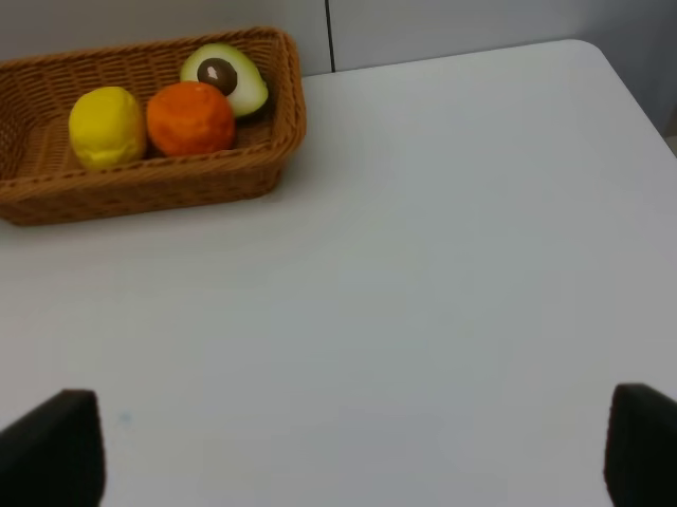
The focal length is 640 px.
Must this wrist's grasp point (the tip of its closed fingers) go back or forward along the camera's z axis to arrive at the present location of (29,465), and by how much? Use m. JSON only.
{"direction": "back", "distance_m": 0.031}

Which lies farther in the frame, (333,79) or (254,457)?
(333,79)

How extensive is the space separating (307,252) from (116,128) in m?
0.186

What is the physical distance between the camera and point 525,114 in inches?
23.39

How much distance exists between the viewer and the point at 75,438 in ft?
0.341

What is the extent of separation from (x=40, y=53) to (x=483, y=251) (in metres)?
0.460

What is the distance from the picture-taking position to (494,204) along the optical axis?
520mm

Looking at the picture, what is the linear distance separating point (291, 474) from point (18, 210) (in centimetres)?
30.8

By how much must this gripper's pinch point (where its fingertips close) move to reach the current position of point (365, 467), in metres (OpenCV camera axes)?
(0.012, 0.095, 0.264)

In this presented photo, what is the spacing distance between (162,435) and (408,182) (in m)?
0.285

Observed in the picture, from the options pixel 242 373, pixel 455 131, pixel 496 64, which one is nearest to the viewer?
pixel 242 373

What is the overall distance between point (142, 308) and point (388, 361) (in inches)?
7.54

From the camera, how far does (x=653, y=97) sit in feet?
2.411

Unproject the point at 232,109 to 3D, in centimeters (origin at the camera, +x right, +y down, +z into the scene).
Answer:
(-9.2, -13.1, 56.2)

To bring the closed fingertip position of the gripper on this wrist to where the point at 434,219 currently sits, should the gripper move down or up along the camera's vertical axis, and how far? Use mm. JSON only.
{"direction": "up", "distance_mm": 62}

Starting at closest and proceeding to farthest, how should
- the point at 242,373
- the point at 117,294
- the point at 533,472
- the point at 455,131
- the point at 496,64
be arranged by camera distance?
1. the point at 533,472
2. the point at 242,373
3. the point at 117,294
4. the point at 455,131
5. the point at 496,64

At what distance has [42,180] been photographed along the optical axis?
48.4 cm

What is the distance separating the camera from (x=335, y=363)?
17.08 inches

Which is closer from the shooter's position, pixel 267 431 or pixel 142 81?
pixel 267 431

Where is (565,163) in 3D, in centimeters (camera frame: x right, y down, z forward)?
(19.4, -8.1, 54.5)

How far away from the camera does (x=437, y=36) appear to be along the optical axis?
2.126 ft

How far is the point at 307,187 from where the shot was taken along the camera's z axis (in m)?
0.555

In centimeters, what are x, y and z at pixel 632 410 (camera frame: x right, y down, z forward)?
(5.2, 2.7, 11.3)

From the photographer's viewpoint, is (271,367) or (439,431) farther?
(271,367)

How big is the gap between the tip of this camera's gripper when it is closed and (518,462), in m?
0.291

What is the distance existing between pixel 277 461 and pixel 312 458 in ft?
0.071

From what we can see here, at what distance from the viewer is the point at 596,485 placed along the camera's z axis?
1.195 feet
